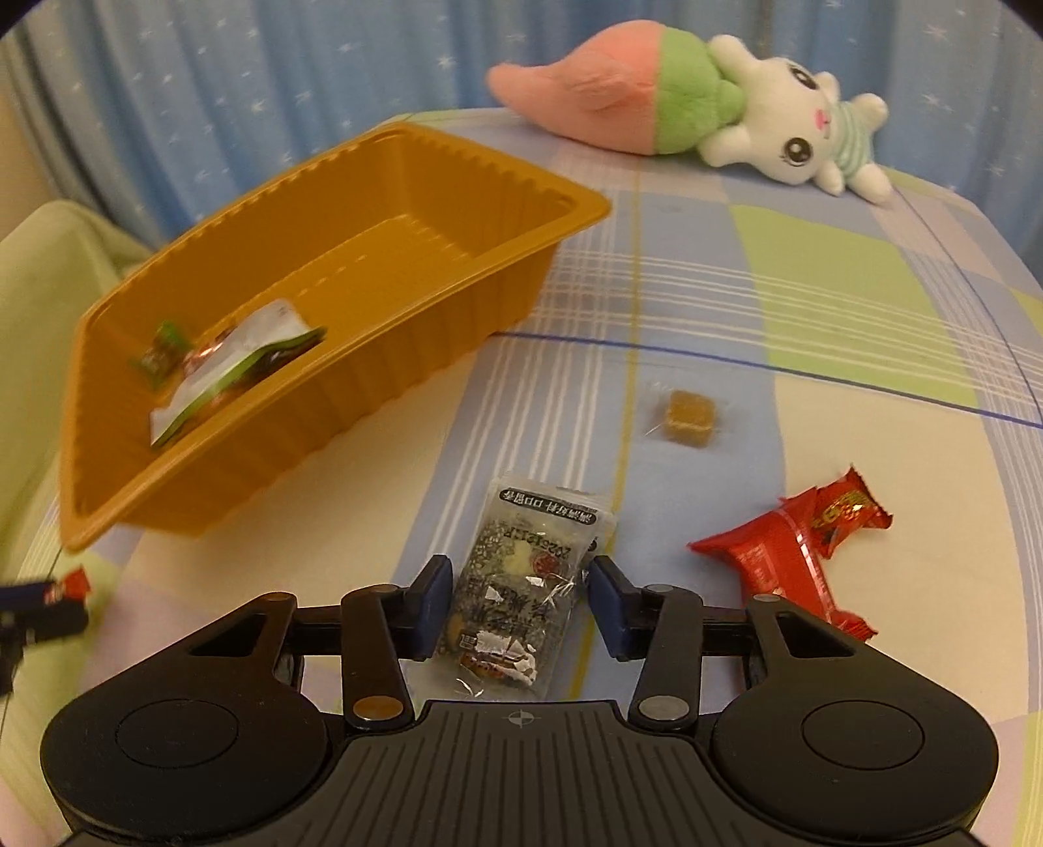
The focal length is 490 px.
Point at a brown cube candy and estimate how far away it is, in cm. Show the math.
Pixel: (691, 417)
Edge pixels: (664, 411), (715, 425)
Apparent size = sqrt((715 - 664)^2 + (425 - 411)^2) = 53 px
True size ≈ 2.2 cm
Distance from the camera = focal length * true size / apparent size = 490 * 2.2 / 53 = 20.3 cm
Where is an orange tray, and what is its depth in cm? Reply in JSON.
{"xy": [424, 365], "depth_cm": 21.7}
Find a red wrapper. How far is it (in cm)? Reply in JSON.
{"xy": [796, 548], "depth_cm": 13.3}
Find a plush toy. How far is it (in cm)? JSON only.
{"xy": [685, 111], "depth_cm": 29.4}
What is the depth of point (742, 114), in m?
0.300
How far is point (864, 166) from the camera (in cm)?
30.2
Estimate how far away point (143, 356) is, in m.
0.244
